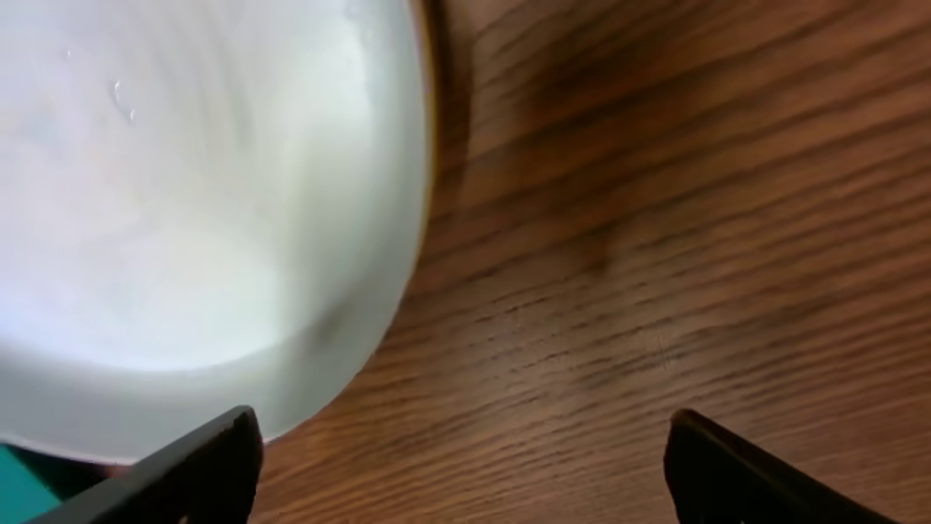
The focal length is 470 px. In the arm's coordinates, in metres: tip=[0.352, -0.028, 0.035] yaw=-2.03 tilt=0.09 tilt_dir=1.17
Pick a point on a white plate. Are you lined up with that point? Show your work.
White plate: at (214, 121)
Where the gripper would land: (474, 327)
Offset right in the image ≈ -0.058 m
Offset up in the image ≈ 0.055 m
Image right, in the arm's axes = (cos(yaw), sin(yaw)) = (cos(-2.03), sin(-2.03)) = (-0.443, -0.896)
Image up, in the arm's axes = (-sin(yaw), cos(yaw)) = (0.896, -0.443)
Move = offset right × image right + offset up × image up = -0.058 × (-0.443, -0.896) + 0.055 × (0.896, -0.443) = (0.075, 0.028) m
Goal = tip + move = (0.352, -0.028) + (0.075, 0.028) = (0.427, 0.000) m
Length of the move = √(0.075² + 0.028²) = 0.080 m
Lined up (within 0.02 m)? 0.080 ≥ 0.02, so no
